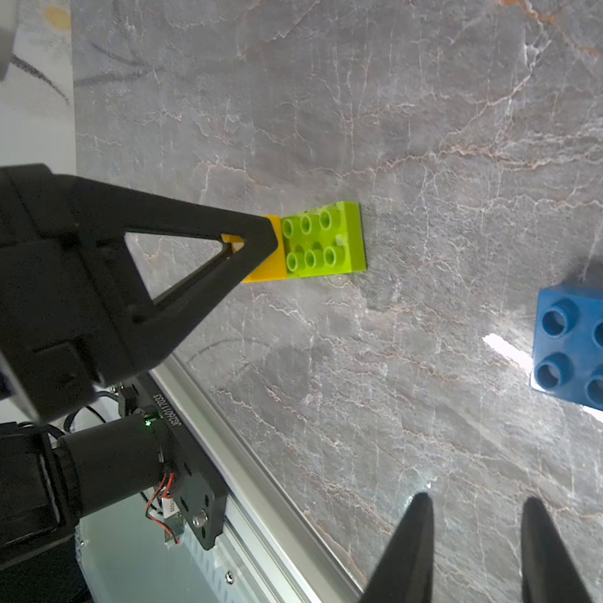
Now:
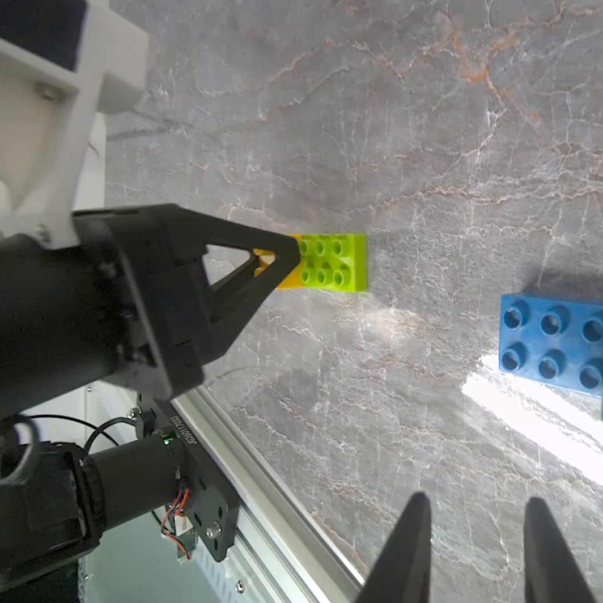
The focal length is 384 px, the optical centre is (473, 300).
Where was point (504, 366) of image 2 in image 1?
[539, 381]
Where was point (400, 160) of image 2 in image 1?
[407, 110]
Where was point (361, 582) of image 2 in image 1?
[359, 589]
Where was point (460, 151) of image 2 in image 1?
[485, 98]
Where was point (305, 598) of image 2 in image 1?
[297, 597]
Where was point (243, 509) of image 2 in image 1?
[232, 498]
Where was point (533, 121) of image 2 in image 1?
[588, 57]
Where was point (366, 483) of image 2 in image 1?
[363, 488]
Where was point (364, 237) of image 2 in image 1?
[360, 207]
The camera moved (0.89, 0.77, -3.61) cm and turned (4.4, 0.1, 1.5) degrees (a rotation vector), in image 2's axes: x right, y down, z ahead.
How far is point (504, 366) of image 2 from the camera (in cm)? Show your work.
In image 1: (539, 381)
Lens distortion: small
Without the rotation = (539, 381) rotated by (-4.4, -0.1, -1.5) degrees = (542, 411)
Shift in y = 411 - 366 = 45 px
Pixels from centre = 411 - 300 = 111 px
Depth = (focal length * move down - pixels from centre * move ahead) / shift = (384 * 0.77 - 111 * (-3.61)) / 45 = (295.68 - (-400.71)) / 45 = 696.39 / 45 = 15.5 cm
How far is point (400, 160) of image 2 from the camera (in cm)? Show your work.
In image 1: (407, 110)
Lens distortion: small, but non-square pixels can throw off triangulation
Estimated depth ≈ 20.3 cm
